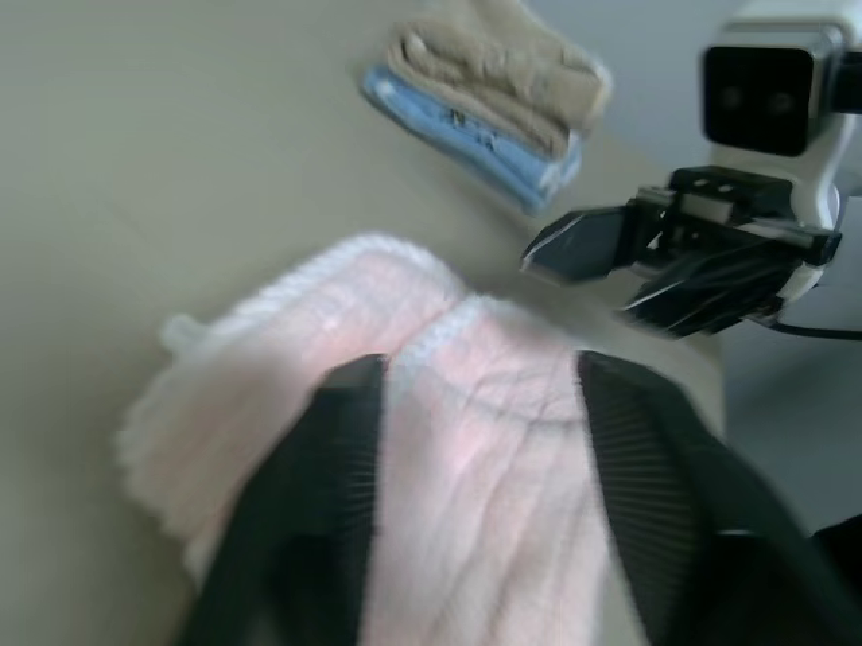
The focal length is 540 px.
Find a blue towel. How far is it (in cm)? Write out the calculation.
Pixel: (516, 168)
Opposite edges: (388, 115), (570, 179)
Span in pixels = √((570 − 388)² + (179 − 115)²) = 193 px
Physical span ≈ 14.0 cm
Depth = focal length × physical span ÷ span in pixels = 540 × 14.0 ÷ 193 = 39.2 cm
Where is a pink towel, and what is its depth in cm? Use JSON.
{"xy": [489, 551], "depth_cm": 17.7}
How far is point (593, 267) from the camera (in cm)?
21.2
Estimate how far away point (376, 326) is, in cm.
20.4
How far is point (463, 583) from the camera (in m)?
0.17
